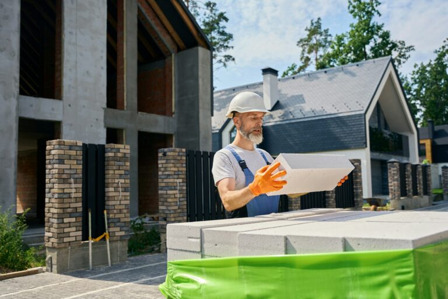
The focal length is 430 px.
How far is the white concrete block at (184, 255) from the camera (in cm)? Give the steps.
Edges: (166, 254), (201, 255)
Physical size ~ 24.0 cm
Size in pixels = sqrt((201 - 166)**2 + (255 - 254)**2) = 35 px
Distance = focal length * physical size / size in pixels = 430 * 24.0 / 35 = 294.9 cm
